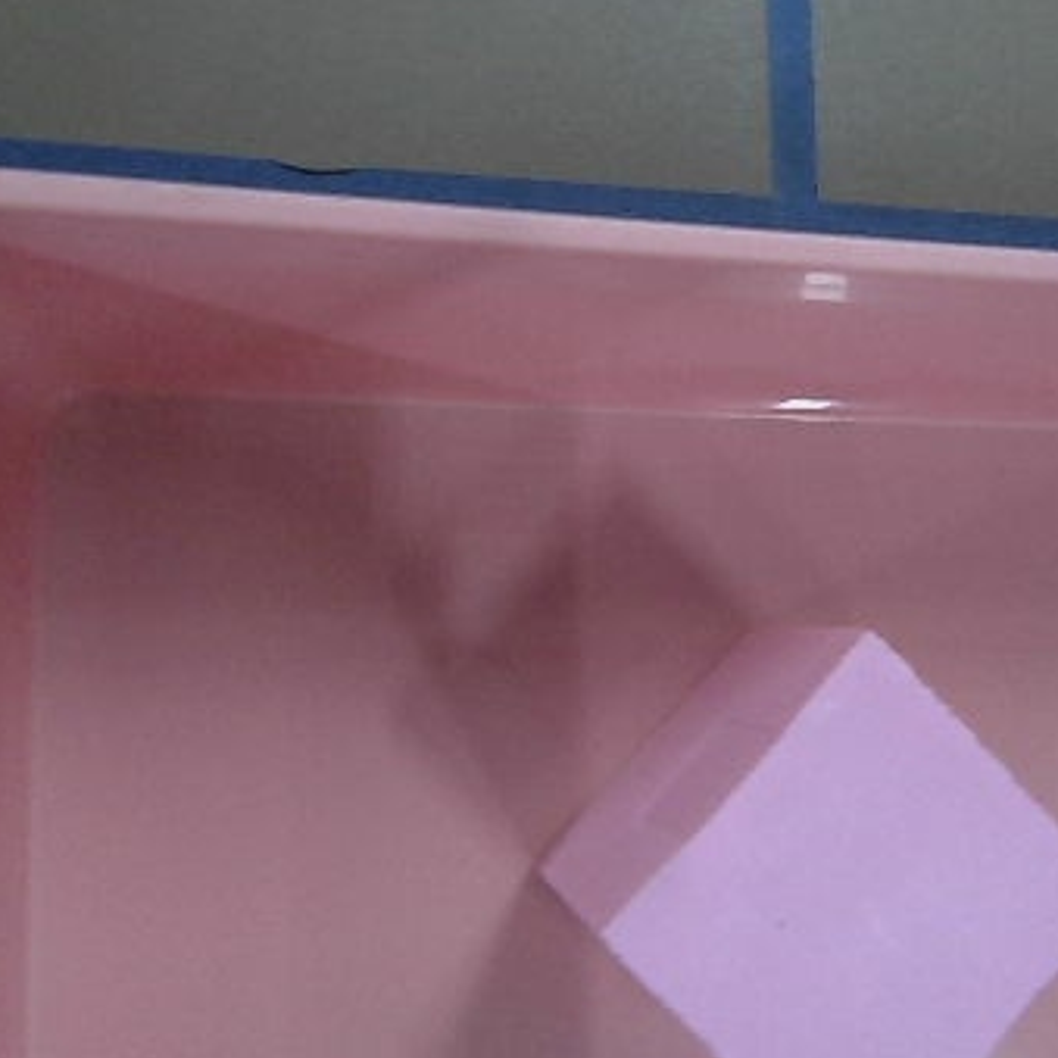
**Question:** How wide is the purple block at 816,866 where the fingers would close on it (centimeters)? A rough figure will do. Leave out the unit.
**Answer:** 8

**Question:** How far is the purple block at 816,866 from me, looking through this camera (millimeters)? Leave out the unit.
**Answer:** 227

